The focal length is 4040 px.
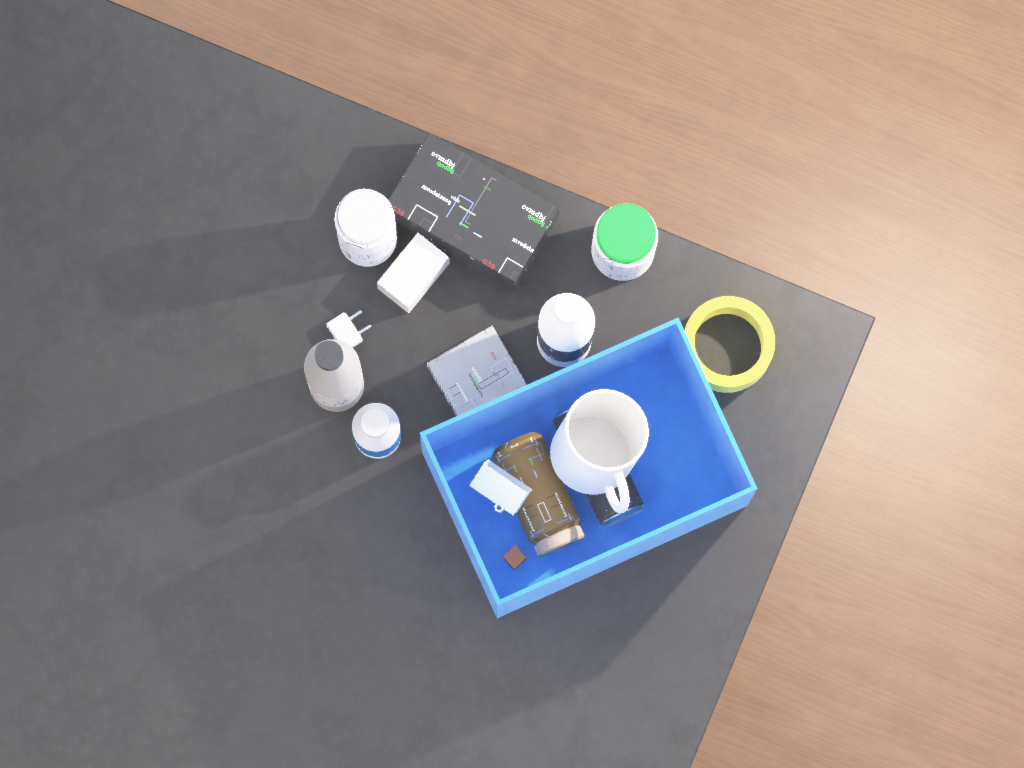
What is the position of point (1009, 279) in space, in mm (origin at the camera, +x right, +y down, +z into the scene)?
(645, -135, 5240)

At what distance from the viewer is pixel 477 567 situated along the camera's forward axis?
4.318 meters

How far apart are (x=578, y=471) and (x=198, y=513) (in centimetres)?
43.3

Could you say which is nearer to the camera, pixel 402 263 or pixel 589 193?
pixel 402 263

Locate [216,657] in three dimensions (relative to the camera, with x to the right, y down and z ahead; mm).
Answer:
(-321, 297, 4396)

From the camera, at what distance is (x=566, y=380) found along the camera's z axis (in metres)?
4.338

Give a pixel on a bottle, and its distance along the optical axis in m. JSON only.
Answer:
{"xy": [565, 329], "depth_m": 4.266}

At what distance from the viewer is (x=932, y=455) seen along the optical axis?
520.8 centimetres

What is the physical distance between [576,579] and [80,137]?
73.8 centimetres

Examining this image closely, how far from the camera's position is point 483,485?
434.4 centimetres

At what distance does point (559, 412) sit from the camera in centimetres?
438.9

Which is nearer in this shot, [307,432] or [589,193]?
[307,432]

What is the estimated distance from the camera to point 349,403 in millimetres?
4397

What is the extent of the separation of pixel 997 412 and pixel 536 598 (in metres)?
1.050

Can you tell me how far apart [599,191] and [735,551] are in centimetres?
95.1

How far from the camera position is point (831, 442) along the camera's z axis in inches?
205.11

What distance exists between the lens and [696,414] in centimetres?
443.4
